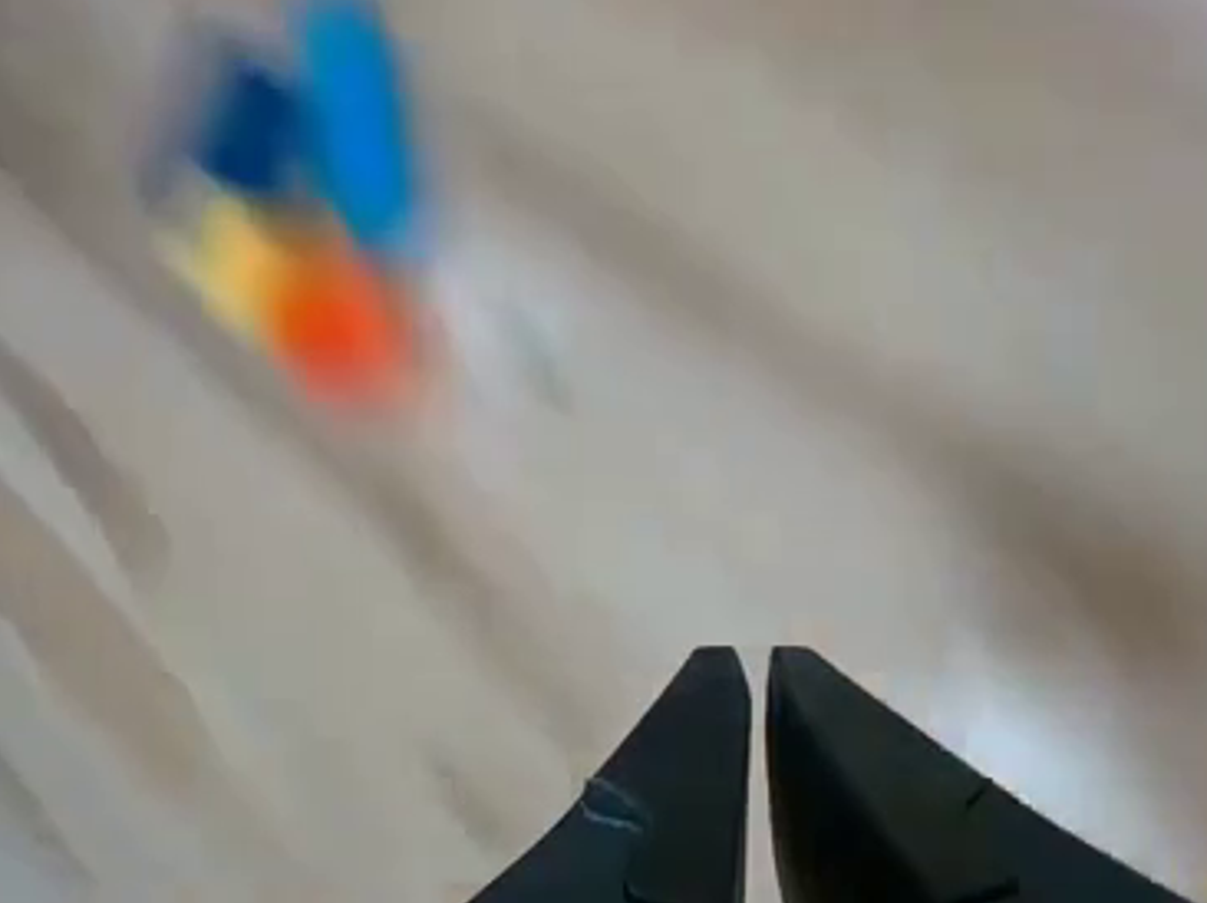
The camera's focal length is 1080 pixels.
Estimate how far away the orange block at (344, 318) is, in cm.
34.9
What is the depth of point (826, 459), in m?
0.277
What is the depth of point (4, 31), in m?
0.432
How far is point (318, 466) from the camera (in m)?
0.352
